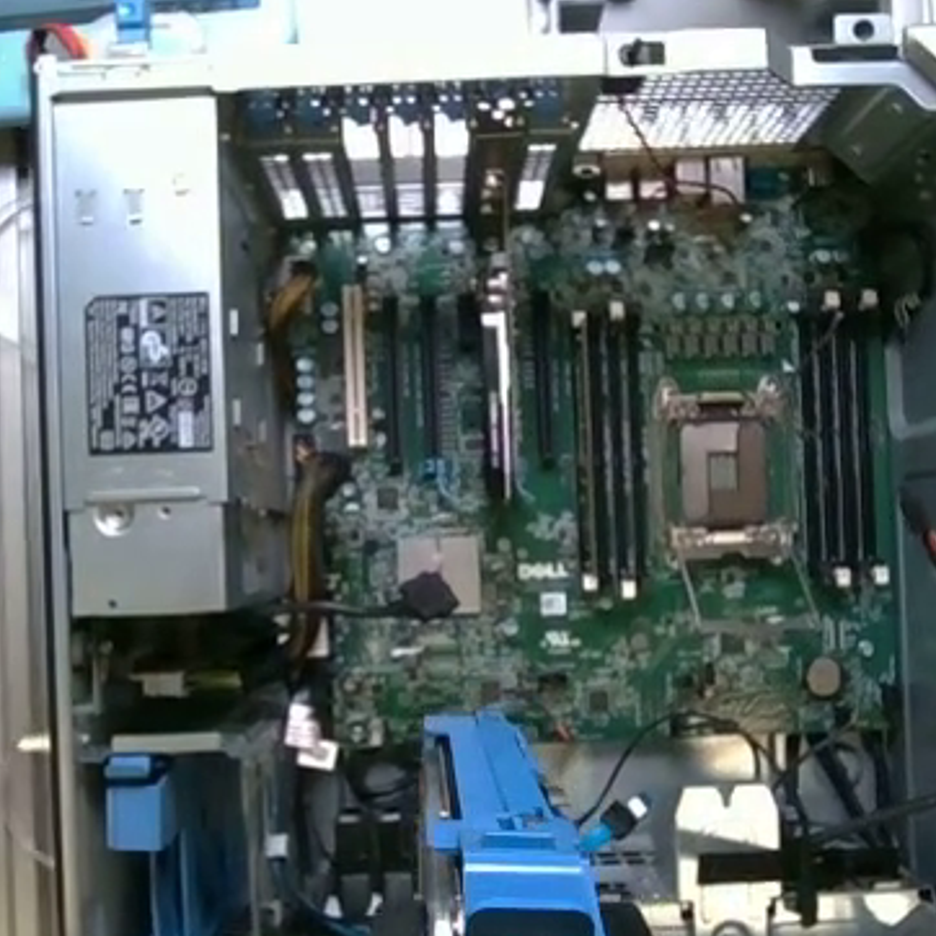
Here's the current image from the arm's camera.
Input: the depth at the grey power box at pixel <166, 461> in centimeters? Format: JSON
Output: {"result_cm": 40.9}
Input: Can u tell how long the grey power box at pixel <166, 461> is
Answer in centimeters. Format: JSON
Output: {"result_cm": 20.9}
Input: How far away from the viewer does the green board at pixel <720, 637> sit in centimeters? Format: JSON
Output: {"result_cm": 55.4}
